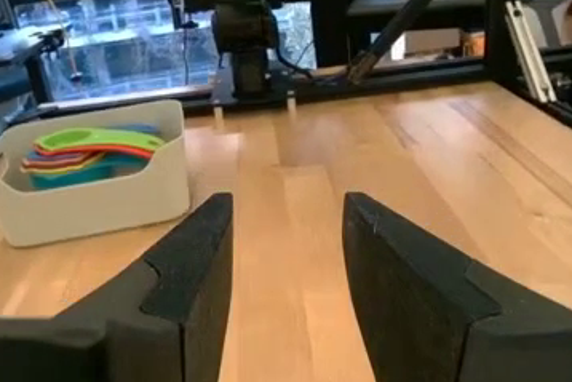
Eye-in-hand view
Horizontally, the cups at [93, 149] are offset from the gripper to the left.
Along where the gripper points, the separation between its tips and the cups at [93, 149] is 37.4 centimeters.
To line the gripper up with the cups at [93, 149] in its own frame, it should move 15.5 centimeters left and 14.4 centimeters down.
